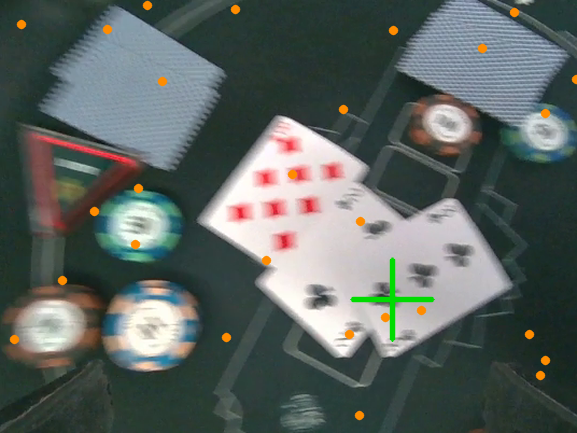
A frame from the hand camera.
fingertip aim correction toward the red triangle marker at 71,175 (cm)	left: 12.9; up: 0.0
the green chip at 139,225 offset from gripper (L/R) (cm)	left: 8.6
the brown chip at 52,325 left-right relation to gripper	left
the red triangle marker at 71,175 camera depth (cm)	24.1
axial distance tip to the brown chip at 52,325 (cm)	9.5
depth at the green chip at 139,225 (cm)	23.0
